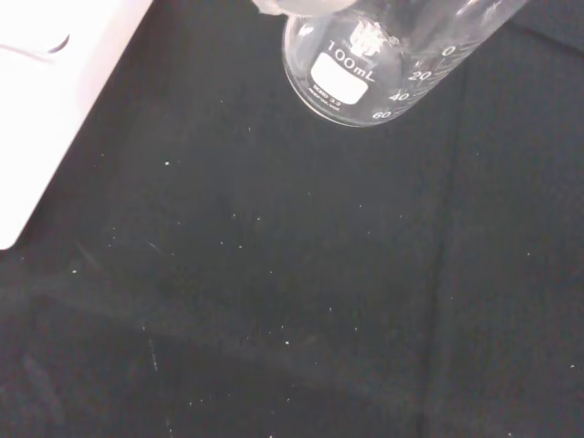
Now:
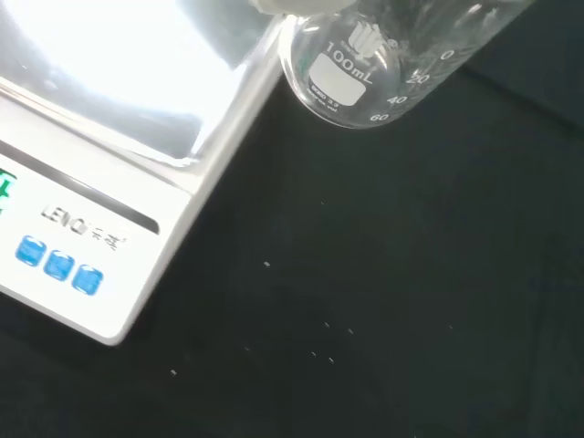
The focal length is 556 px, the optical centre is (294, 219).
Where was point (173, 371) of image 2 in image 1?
[74, 271]
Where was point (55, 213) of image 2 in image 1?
out of view
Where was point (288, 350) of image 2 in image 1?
[194, 242]
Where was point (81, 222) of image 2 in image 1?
out of view
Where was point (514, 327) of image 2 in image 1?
[421, 201]
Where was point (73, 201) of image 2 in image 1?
out of view
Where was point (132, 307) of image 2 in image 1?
[16, 206]
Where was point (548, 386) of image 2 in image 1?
[459, 251]
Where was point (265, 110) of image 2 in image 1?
[150, 15]
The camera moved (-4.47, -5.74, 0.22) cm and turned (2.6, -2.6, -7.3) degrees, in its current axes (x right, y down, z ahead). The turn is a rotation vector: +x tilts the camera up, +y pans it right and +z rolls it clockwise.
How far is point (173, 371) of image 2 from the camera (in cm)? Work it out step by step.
Match in image 1: (74, 271)
Lens distortion: small
With the camera's turn undone = (74, 271) rotated by (-2.6, 2.6, 7.3) degrees = (95, 269)
Parallax in y = 269 − 371 = -102 px
Pixels from centre = 269 − 219 = 50 px
Depth = (focal length × move down − pixels from centre × move ahead) / parallax = (556 × (-5.74) − 50 × 0.22) / (-102) = (-3191.44 − 11) / (-102) = -3202.44 / (-102) = 31.4 cm
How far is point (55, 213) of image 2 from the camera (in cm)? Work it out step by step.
Match in image 1: out of view, so can't triangulate
Estimated depth ≈ 29.1 cm
